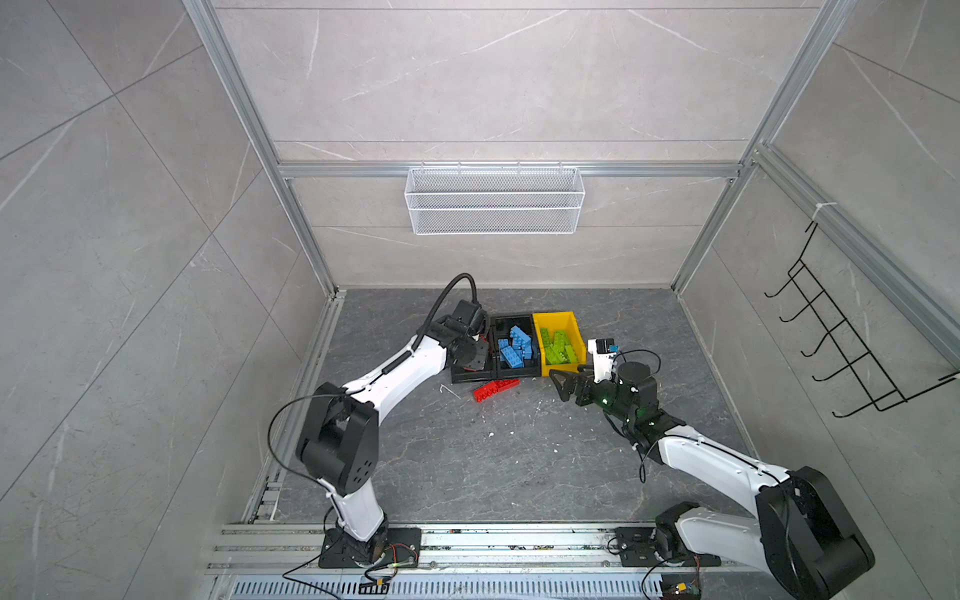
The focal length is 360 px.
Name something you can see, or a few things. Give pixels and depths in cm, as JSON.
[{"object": "blue long lego brick", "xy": [516, 362], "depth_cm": 99.7}, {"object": "green long lego brick", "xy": [559, 338], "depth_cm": 105.1}, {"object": "green lego brick", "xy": [570, 355], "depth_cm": 101.9}, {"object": "green lego brick", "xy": [555, 354], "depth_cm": 103.4}, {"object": "white wire mesh basket", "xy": [438, 205], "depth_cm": 90.3}, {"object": "black wire hook rack", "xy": [882, 392], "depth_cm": 59.4}]
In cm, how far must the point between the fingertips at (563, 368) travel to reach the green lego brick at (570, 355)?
17.3
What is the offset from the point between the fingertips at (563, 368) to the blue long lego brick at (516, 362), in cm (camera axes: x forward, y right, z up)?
14.2, -10.1, -0.3
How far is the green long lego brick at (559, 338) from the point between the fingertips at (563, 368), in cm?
20.7
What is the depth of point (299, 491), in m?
0.826
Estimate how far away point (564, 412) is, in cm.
94.7
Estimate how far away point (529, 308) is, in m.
1.175
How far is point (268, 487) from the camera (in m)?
0.852
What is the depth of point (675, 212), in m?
1.055
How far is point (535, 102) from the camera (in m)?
0.828
